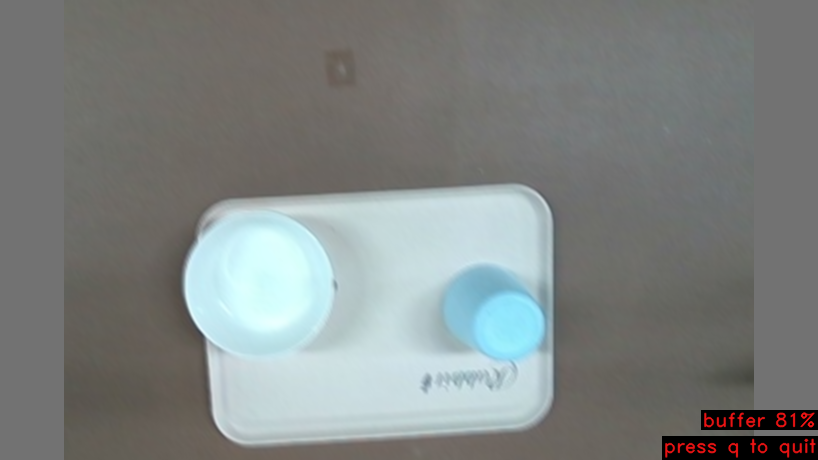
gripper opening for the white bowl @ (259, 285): 0.119 m
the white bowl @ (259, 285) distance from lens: 0.584 m
